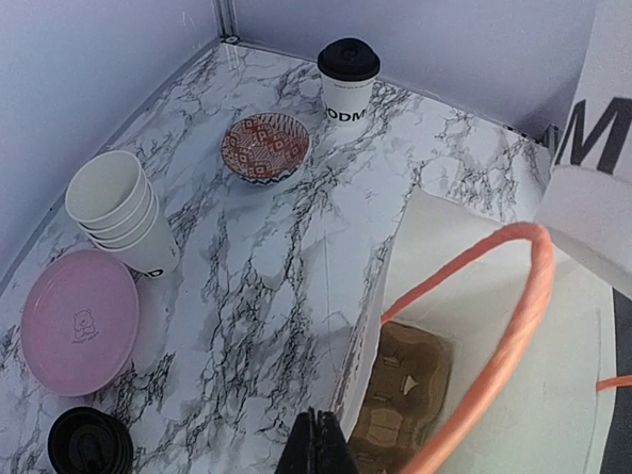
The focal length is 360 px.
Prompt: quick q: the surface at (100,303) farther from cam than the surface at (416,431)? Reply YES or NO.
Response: YES

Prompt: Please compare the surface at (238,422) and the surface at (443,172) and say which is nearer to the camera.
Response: the surface at (238,422)

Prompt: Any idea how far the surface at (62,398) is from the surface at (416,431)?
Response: 42.7 cm

